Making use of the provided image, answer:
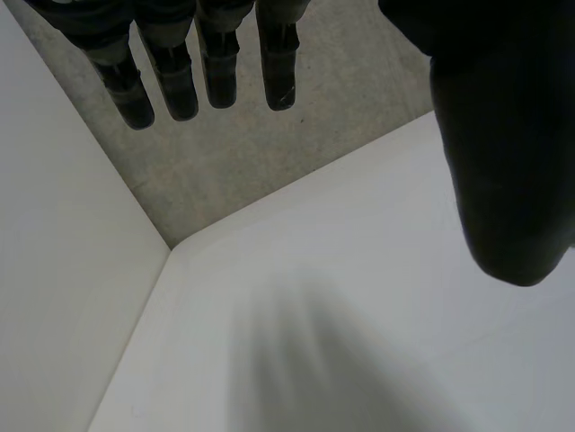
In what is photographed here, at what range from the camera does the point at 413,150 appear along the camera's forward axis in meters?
0.545

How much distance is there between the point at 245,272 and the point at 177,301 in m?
0.105

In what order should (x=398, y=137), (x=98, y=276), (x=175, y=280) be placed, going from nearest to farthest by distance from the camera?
(x=98, y=276)
(x=175, y=280)
(x=398, y=137)

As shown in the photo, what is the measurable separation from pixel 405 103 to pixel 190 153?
43.2 centimetres

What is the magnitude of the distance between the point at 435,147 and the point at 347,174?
0.148 m

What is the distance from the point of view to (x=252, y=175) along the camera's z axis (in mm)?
702

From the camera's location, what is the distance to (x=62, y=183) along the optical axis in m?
0.473

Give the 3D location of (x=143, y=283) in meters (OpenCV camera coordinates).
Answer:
(-0.224, 0.099, 0.543)

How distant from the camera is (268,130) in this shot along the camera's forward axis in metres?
0.680

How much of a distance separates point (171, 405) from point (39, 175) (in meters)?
0.331

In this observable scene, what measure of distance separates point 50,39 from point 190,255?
1.416 feet

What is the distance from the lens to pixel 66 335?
1.154 feet

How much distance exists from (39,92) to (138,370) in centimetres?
44.6

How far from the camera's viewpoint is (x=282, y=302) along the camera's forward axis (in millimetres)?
347

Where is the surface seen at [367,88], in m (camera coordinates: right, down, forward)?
(0.152, -0.251, 0.678)

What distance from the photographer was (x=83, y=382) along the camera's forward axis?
34.1cm

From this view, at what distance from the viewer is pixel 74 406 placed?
31.8cm

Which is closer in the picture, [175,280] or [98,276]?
[98,276]

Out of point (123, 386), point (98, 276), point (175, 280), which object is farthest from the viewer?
point (175, 280)

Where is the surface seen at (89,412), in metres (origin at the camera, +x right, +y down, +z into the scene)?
(-0.187, 0.182, 0.329)

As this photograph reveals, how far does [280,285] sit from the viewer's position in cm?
37.7

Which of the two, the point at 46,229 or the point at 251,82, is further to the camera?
the point at 251,82

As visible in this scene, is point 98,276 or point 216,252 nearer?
point 98,276
